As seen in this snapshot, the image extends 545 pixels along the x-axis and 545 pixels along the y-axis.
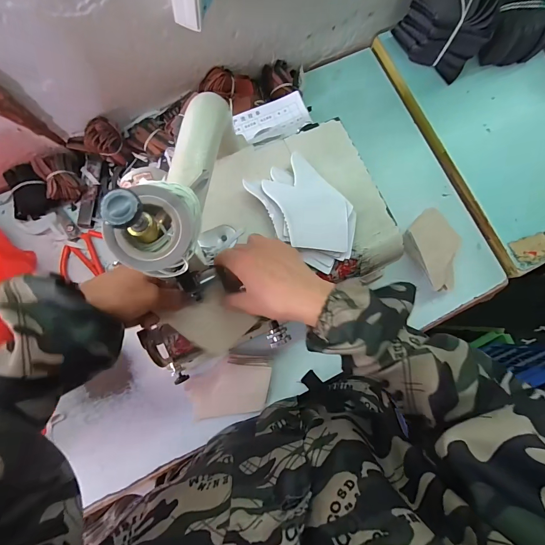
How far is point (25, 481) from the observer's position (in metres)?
0.26

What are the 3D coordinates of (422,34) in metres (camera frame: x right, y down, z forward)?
(0.266, -0.423, 0.550)

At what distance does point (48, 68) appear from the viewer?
39.5 centimetres

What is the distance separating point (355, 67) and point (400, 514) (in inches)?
27.83

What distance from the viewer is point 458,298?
0.57m

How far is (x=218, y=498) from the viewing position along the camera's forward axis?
0.32m

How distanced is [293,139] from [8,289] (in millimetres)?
362

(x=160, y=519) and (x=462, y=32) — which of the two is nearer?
(x=160, y=519)

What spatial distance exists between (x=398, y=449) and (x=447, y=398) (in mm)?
85

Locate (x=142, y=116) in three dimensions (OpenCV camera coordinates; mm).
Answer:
(-223, -268, 531)

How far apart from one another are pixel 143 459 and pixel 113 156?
50.1cm

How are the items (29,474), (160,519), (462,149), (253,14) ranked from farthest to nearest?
(462,149), (253,14), (160,519), (29,474)

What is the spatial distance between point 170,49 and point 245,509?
0.59m

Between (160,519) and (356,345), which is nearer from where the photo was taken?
(356,345)

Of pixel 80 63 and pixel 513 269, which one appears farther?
pixel 513 269

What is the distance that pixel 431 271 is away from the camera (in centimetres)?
52.1

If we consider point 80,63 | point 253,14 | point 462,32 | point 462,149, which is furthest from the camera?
point 462,149

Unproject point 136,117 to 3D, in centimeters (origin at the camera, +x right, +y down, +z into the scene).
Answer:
(-23.2, -26.5, 52.7)

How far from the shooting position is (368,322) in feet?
0.88

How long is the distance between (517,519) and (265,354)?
0.36 m

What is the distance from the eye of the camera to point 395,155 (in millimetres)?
610

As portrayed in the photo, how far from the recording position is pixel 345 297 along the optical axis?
28.9 cm

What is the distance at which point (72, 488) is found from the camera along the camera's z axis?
1.025 ft
